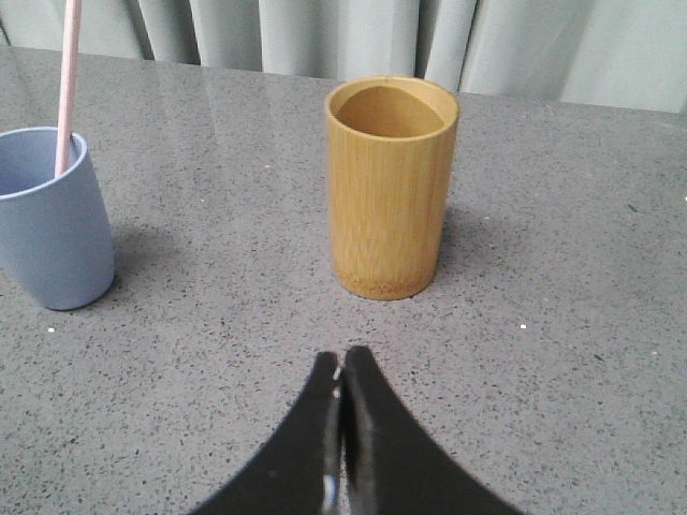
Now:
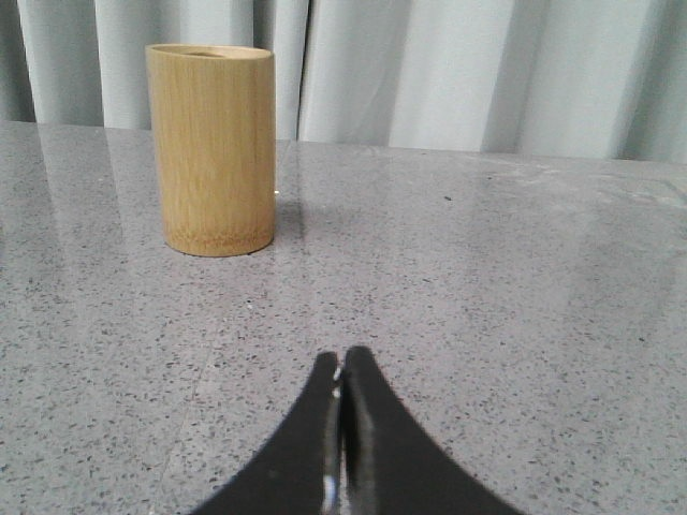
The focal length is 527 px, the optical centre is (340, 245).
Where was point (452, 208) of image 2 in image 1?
[637, 228]
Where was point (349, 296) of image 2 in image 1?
[513, 376]
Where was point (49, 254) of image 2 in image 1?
[234, 284]
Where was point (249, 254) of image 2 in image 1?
[411, 298]
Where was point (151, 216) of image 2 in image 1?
[317, 228]
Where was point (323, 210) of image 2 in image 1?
[487, 226]
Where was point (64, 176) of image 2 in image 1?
[235, 159]
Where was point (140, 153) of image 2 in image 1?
[300, 121]
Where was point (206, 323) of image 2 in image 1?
hidden
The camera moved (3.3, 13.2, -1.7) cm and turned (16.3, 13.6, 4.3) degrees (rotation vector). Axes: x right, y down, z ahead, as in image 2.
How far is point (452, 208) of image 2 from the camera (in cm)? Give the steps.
Match in image 1: (637, 228)
Lens distortion: small
Corrected for the turn = (637, 228) rotated by (-16.3, -13.6, -4.3) degrees = (497, 359)
Parallax in y = 359 - 208 = 151 px
Pixels from centre = 359 - 245 = 114 px
Depth = (focal length * move down - pixels from centre * move ahead) / parallax = (527 * 13.2 - 114 * (-1.7)) / 151 = (6956.4 - (-193.8)) / 151 = 7150.2 / 151 = 47.4 cm
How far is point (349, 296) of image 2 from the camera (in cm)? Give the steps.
Match in image 1: (513, 376)
Lens distortion: small
Corrected for the turn = (513, 376) rotated by (-16.3, -13.6, -4.3) degrees = (409, 530)
Parallax in y = 530 - 296 = 234 px
Pixels from centre = 530 - 245 = 285 px
Depth = (focal length * move down - pixels from centre * move ahead) / parallax = (527 * 13.2 - 285 * (-1.7)) / 234 = (6956.4 - (-484.5)) / 234 = 7440.9 / 234 = 31.8 cm
